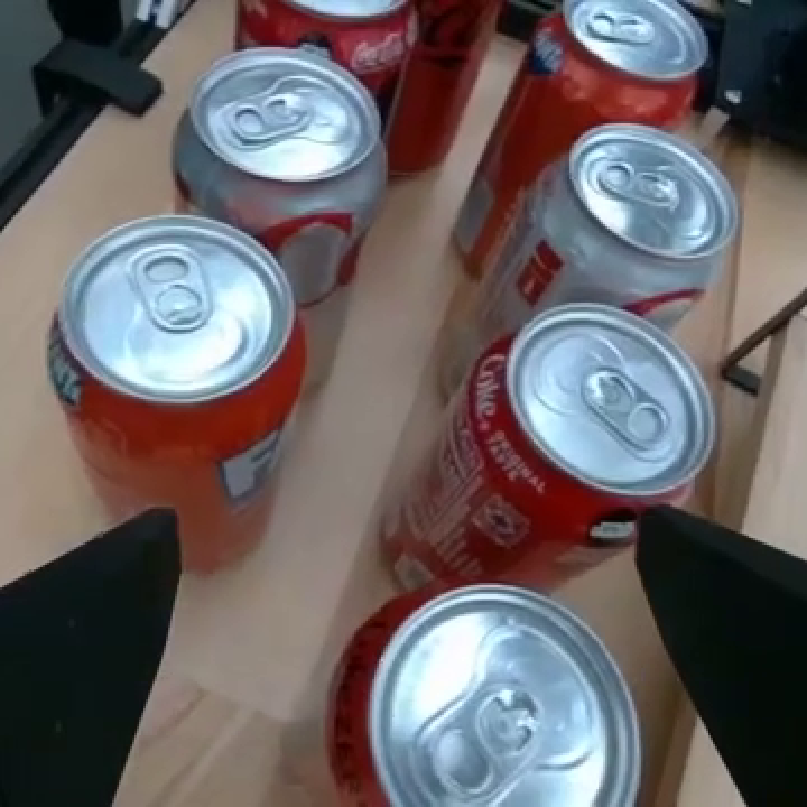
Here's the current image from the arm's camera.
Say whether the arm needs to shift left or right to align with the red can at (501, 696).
right

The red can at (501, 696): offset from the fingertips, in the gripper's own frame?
0.8 inches right / 1.8 inches down / 0.7 inches forward

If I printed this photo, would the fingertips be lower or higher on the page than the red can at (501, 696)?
higher

